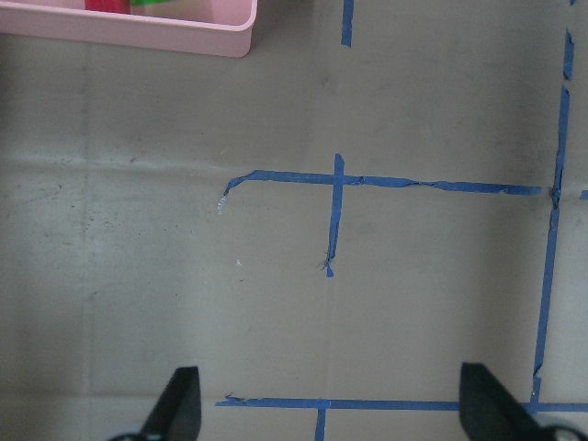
Looking at this photo, what's the depth of the spot at pixel [277, 427]? (Unit: millimetres)
I'd estimate 461 millimetres.
Order the spot at pixel [58, 14] and the spot at pixel [525, 360] by distance to the camera: which is closest?
That would be the spot at pixel [58, 14].
What's the camera's distance to the spot at pixel [289, 61]? (Unit: millimetres)
Estimated at 429 millimetres.
Can you tell how far the spot at pixel [545, 321] is from the camera? (Unit: millimetres)
The camera is 471 millimetres from the spot at pixel [545, 321].
Tell me the distance from the viewpoint to the spot at pixel [521, 333]. (Unit: millimetres)
I'd say 471 millimetres.
